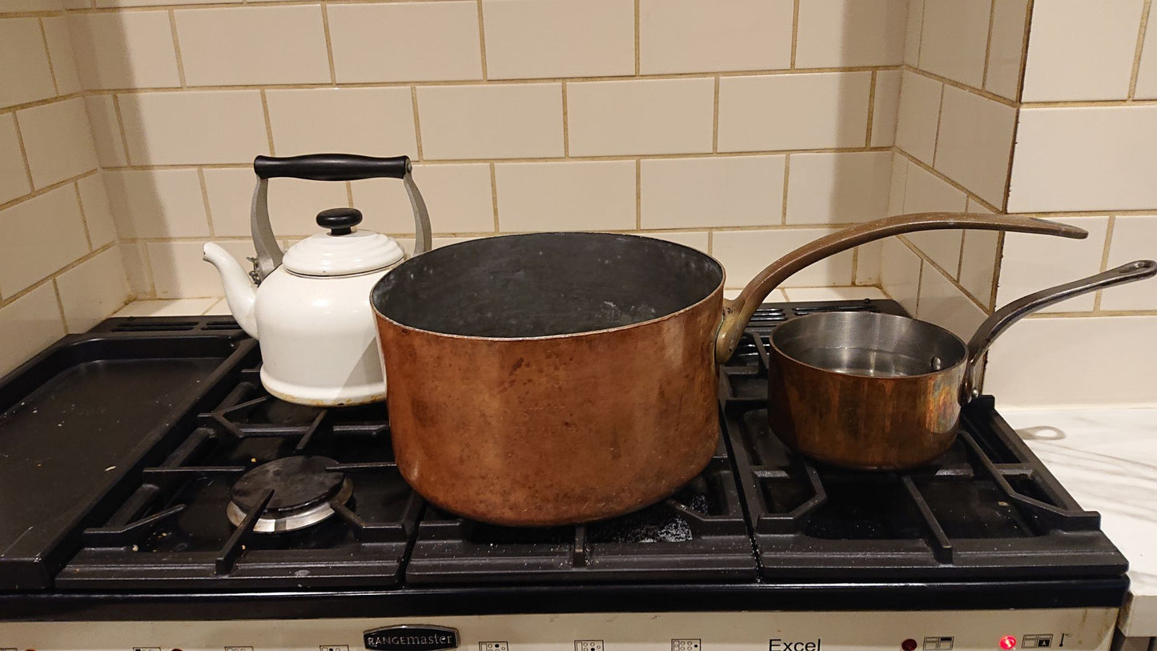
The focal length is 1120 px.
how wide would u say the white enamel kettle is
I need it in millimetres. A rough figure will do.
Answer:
216
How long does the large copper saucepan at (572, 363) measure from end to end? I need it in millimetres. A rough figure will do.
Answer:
565
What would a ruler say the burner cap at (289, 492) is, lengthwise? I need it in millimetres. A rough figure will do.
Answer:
106
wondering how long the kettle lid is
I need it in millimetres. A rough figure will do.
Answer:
111
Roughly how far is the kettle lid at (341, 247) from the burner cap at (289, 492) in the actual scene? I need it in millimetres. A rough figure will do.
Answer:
250
